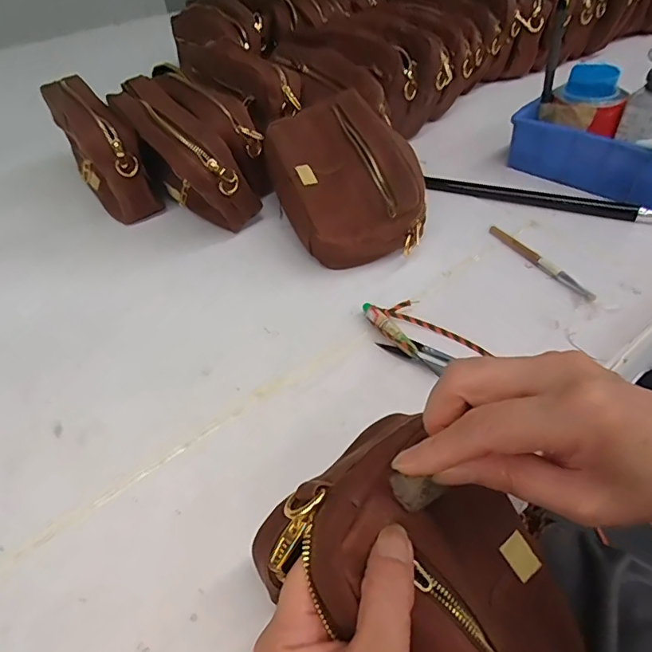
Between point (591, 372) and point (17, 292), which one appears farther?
point (17, 292)

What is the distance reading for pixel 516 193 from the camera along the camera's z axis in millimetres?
541

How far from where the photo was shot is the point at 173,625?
0.266m

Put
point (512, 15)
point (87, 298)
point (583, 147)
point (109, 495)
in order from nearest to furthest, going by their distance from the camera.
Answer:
point (109, 495)
point (87, 298)
point (583, 147)
point (512, 15)

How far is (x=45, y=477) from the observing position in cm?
33.4

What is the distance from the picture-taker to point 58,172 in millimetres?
643

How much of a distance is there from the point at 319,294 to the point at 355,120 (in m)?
0.199

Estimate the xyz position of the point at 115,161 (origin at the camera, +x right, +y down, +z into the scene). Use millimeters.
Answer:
(-218, -170, 508)

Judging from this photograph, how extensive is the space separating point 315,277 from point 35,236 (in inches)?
12.78

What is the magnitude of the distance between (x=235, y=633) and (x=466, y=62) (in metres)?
0.748

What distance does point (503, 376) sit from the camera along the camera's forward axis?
206 millimetres

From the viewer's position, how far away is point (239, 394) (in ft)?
1.232

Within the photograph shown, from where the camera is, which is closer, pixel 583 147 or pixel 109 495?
pixel 109 495

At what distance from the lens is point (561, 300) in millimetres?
428

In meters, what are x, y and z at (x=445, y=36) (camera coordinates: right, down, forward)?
(0.172, -0.416, 0.707)

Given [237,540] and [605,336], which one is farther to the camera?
[605,336]

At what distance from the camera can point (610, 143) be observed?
50.4cm

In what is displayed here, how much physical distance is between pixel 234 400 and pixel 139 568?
126 millimetres

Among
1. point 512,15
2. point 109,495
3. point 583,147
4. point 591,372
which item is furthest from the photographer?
point 512,15

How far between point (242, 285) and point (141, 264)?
12.2 centimetres

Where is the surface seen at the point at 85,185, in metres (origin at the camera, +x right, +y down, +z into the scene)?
(-0.302, -0.177, 0.618)

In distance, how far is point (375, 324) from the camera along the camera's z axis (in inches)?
16.33
